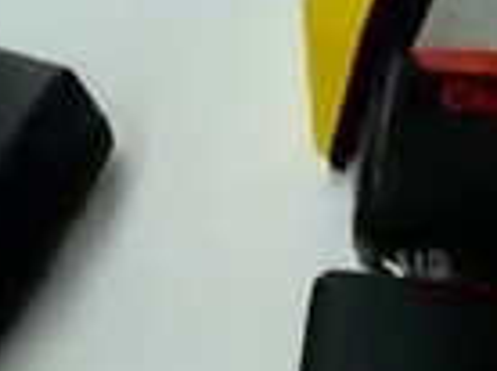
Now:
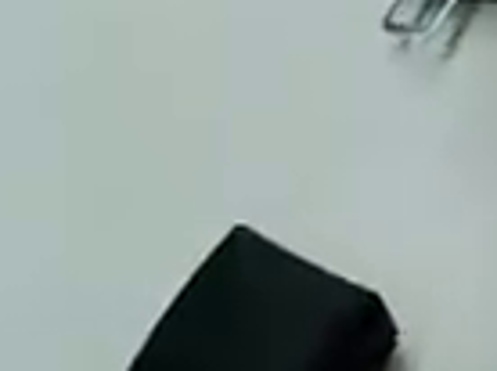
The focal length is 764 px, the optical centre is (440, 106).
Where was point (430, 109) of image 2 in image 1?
out of view
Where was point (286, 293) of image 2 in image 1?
out of view
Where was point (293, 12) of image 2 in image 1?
out of view
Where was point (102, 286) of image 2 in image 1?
out of view
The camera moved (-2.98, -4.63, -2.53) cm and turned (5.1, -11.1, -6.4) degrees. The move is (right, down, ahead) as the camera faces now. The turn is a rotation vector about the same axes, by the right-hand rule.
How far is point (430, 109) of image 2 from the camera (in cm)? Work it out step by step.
Match in image 1: out of view, so can't triangulate
Depth by eye: about 26.2 cm
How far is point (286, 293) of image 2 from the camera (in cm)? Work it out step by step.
Match in image 1: out of view, so can't triangulate
Depth by eye: about 17.8 cm
